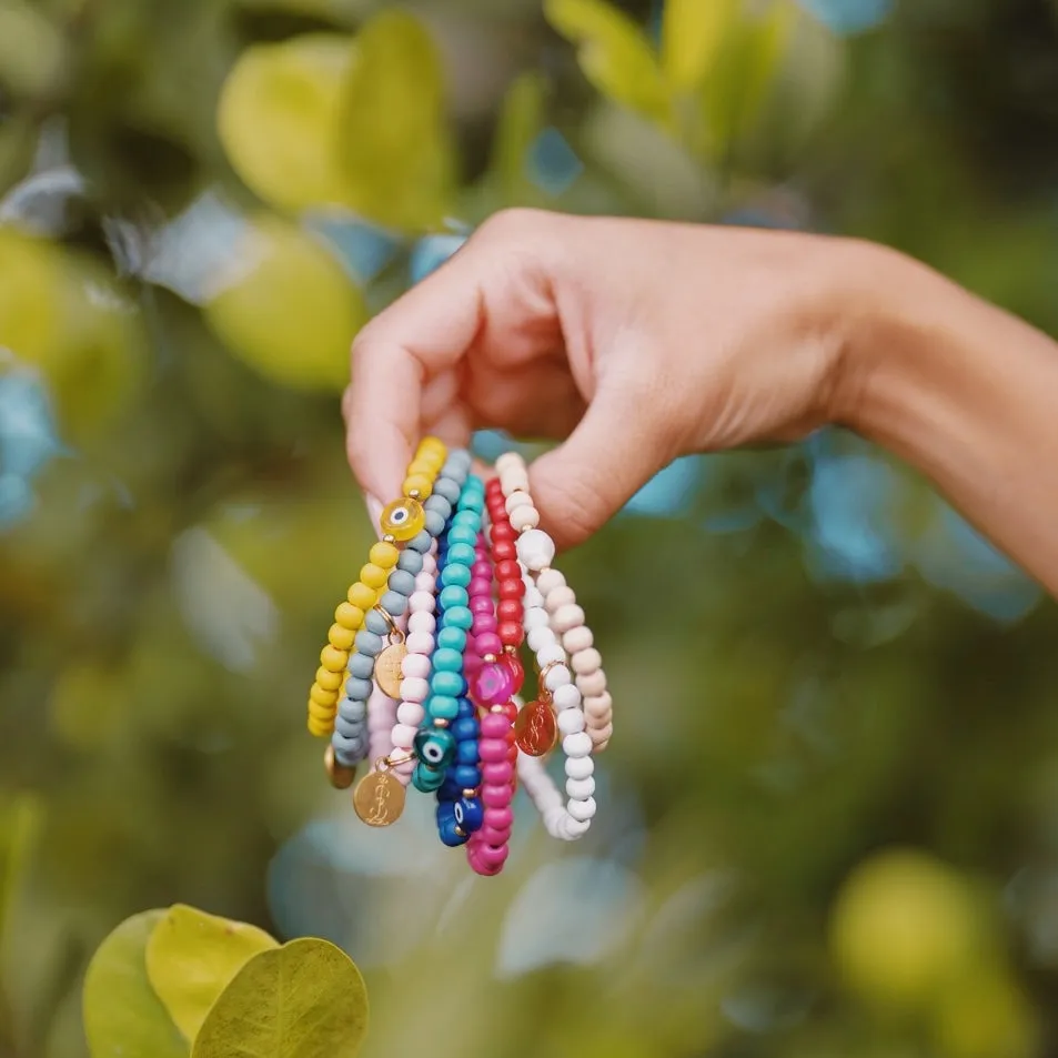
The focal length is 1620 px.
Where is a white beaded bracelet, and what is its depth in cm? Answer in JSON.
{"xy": [558, 601], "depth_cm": 35.1}
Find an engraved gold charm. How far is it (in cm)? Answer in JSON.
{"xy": [380, 797], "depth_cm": 34.8}
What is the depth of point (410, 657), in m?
0.342
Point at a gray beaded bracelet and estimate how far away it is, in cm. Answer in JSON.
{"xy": [386, 615], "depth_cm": 35.0}
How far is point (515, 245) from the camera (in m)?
0.404
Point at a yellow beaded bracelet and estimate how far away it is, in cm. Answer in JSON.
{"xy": [371, 584], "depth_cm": 34.6}
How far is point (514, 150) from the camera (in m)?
0.455
